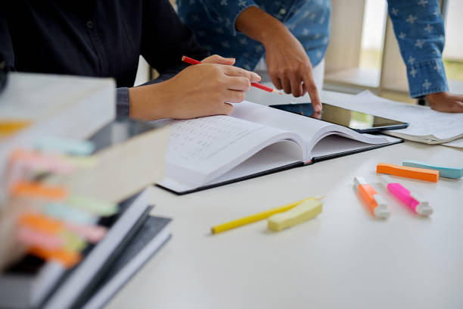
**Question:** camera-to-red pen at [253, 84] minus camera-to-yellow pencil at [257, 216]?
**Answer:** 0.317 meters

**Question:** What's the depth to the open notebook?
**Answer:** 0.848 meters

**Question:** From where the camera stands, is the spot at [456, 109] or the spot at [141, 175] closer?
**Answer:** The spot at [141, 175]

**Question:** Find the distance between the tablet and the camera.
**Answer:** 1.097 meters

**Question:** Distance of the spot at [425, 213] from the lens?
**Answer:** 0.776 meters

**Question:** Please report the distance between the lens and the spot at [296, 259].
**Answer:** 0.689 meters

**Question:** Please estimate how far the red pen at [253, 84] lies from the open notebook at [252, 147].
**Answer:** 0.239 meters

